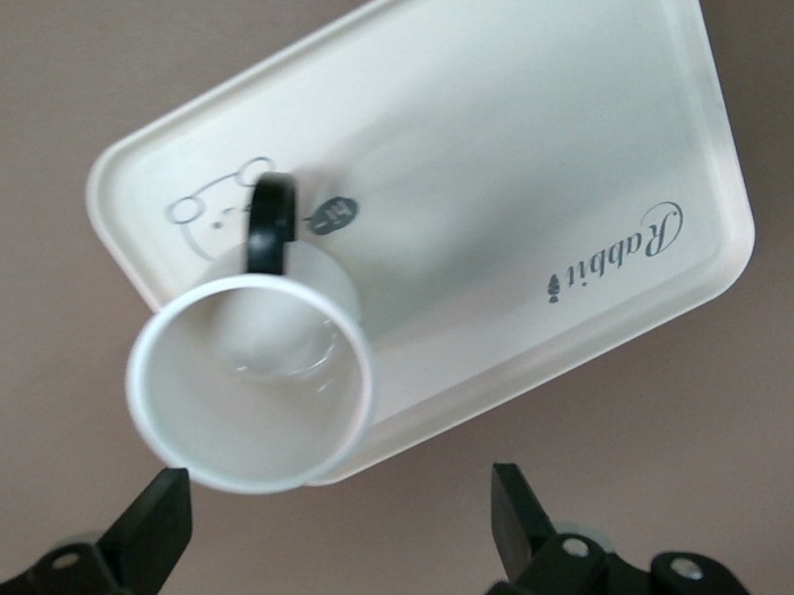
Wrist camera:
> If a loop walks image rows from top to bottom, which of the cup or the handle does it hit last?
the cup
> Which would a tape measure from the camera show a smaller reading for, the handle or the cup?
the handle
> Suppose someone insists the handle is not closer to the camera than the cup. Are they right or wrong?
wrong
